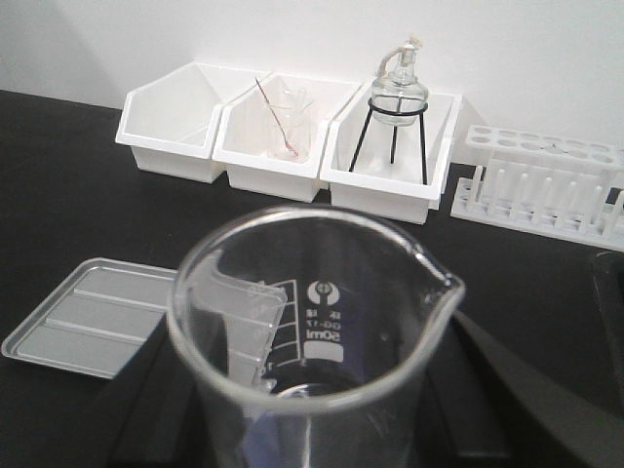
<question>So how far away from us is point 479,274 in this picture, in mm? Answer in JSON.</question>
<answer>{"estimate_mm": 557}</answer>
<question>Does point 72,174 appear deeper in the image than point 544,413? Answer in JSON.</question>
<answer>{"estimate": true}</answer>
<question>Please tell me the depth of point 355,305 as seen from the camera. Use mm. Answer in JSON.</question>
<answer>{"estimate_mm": 123}</answer>
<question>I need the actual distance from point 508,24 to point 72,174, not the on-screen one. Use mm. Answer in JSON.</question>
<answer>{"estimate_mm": 674}</answer>
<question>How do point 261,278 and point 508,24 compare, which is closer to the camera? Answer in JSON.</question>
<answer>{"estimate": "point 261,278"}</answer>
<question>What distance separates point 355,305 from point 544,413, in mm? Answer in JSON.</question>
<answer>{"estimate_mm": 57}</answer>
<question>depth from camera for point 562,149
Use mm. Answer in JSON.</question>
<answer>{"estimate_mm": 618}</answer>
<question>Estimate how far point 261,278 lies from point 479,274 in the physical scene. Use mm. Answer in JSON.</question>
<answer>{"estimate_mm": 487}</answer>
